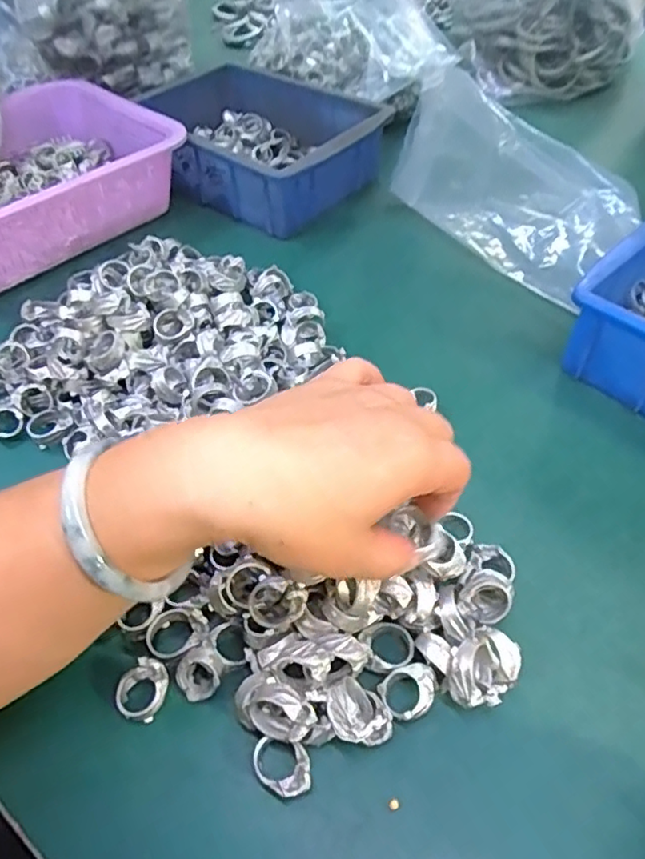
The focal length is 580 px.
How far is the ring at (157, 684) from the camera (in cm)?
28.9
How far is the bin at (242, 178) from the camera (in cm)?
61.9
